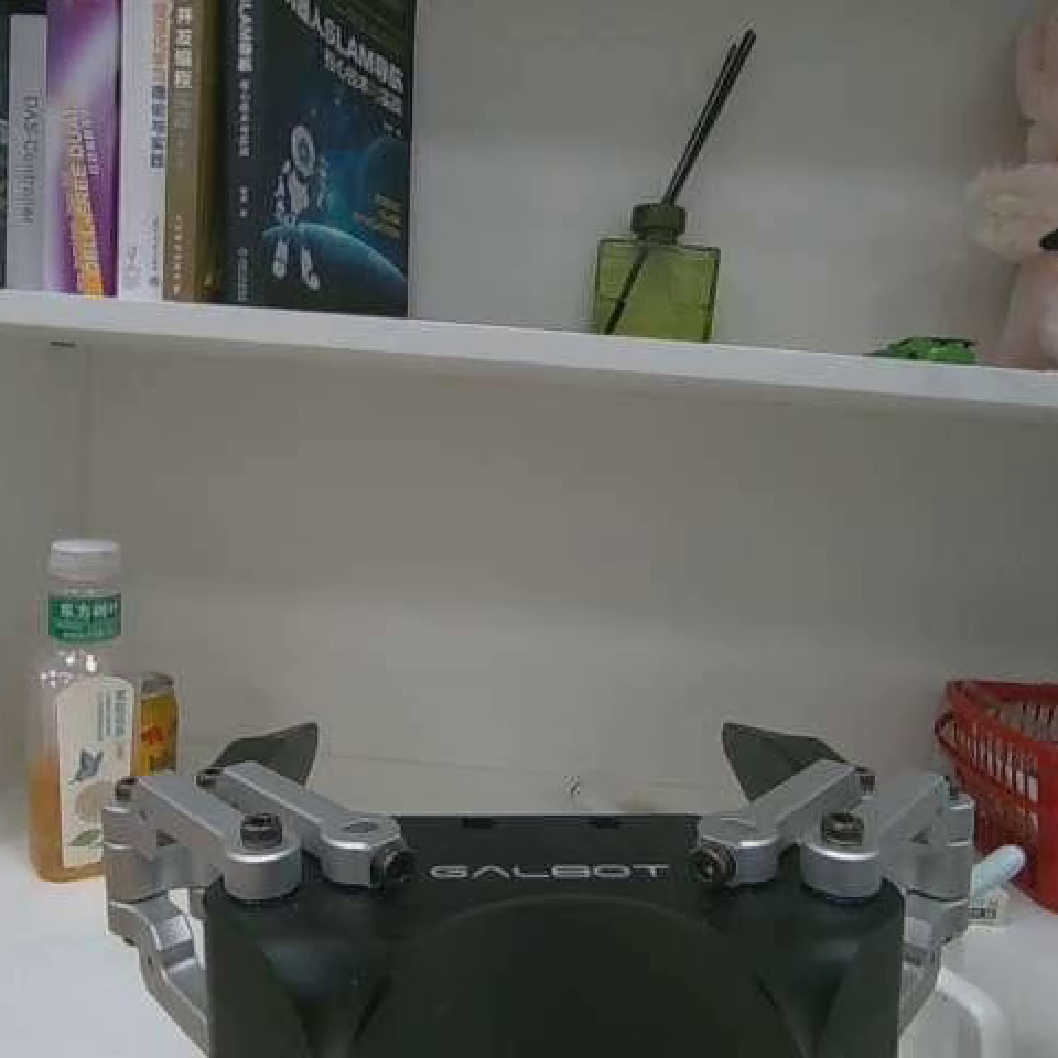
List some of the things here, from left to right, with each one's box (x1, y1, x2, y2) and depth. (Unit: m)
- book: [7, 0, 46, 289]; 0.511 m
- plastic tea bottle: [29, 540, 134, 882]; 0.506 m
- book: [44, 0, 121, 295]; 0.499 m
- book: [117, 0, 172, 300]; 0.504 m
- yellow can: [132, 672, 179, 776]; 0.598 m
- book: [163, 0, 220, 302]; 0.492 m
- book: [223, 0, 414, 315]; 0.547 m
- green reed diffuser bottle: [593, 203, 719, 342]; 0.637 m

